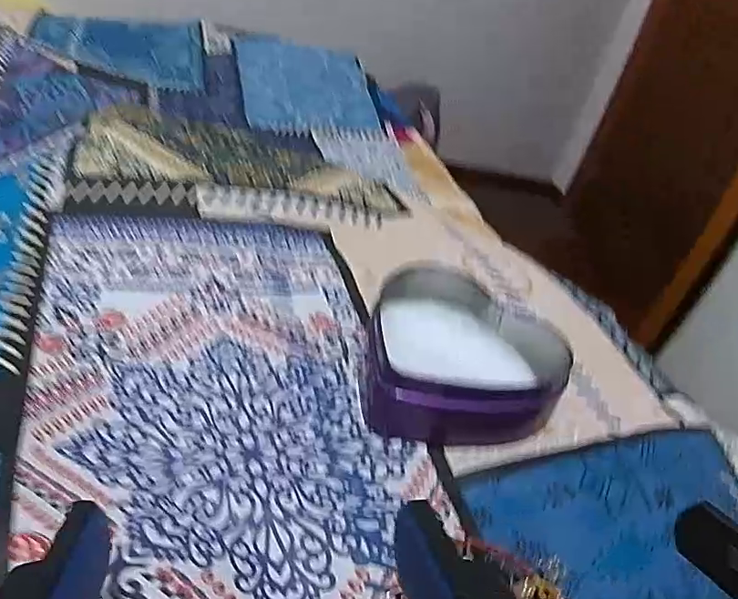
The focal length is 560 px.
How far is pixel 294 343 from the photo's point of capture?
27.4cm

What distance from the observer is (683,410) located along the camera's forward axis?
1.028 feet

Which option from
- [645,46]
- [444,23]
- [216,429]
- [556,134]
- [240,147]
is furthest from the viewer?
[556,134]

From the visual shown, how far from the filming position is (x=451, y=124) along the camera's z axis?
191.7 centimetres

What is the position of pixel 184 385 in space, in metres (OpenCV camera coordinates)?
(-0.079, 0.036, 0.229)

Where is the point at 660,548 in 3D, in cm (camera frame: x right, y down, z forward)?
(13.9, 10.5, 21.3)

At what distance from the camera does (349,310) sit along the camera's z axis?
308 millimetres

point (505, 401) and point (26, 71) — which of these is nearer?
point (505, 401)

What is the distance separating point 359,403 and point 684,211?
189.7cm

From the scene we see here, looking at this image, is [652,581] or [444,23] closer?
[652,581]

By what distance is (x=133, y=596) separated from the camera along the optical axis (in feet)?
0.424

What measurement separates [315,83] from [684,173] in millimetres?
1548

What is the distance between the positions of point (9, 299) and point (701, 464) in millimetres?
370

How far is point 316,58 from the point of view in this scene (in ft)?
2.589

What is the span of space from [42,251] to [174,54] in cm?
59.0

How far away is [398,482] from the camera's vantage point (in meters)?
0.218

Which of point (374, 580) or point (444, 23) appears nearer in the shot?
point (374, 580)

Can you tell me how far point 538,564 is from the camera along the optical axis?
0.654 ft

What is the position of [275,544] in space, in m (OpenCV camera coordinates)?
(-0.031, 0.085, 0.180)

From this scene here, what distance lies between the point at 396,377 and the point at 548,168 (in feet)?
7.491

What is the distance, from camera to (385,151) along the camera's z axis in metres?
0.738

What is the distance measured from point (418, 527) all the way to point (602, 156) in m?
2.268

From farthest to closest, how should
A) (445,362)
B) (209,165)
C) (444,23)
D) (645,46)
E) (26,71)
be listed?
(645,46) > (444,23) > (26,71) > (209,165) > (445,362)
